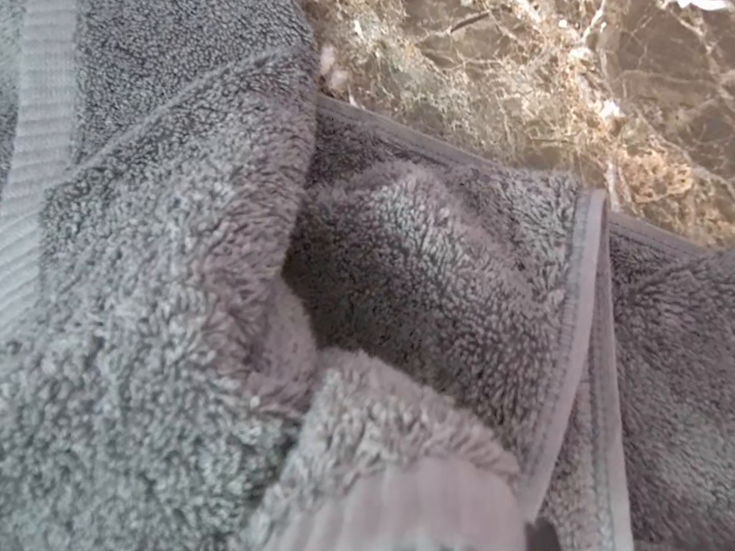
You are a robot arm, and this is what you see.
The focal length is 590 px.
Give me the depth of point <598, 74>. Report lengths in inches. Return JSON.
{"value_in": 8.3}
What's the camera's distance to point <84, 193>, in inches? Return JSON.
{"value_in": 6.9}
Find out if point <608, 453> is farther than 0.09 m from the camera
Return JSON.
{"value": true}
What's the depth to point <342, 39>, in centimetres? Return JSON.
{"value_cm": 24.5}
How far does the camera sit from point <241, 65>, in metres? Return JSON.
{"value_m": 0.192}
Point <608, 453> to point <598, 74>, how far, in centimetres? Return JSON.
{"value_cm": 13.5}
